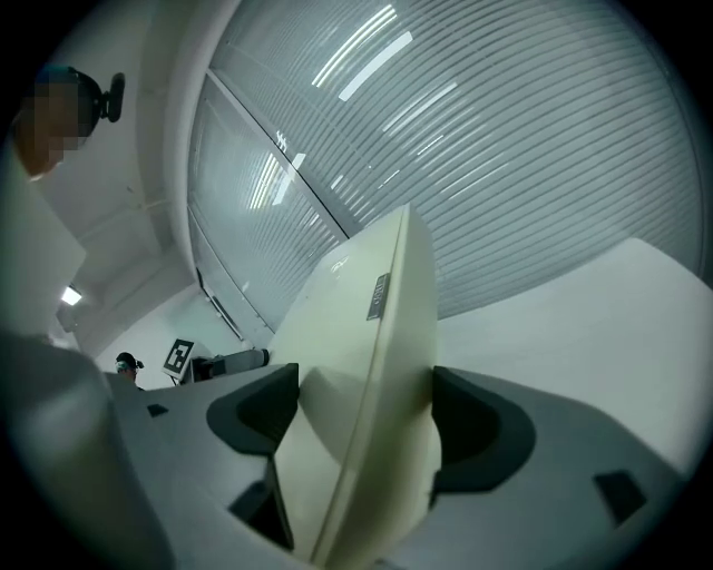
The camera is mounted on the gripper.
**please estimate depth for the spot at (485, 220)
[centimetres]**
roughly 29.9 centimetres

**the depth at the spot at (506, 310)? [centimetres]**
roughly 30.5 centimetres

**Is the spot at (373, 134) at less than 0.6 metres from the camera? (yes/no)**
yes

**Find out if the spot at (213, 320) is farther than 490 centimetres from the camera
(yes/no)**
no

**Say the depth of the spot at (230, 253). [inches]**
roughly 38.1 inches

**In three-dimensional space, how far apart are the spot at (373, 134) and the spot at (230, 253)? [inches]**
roughly 44.1 inches

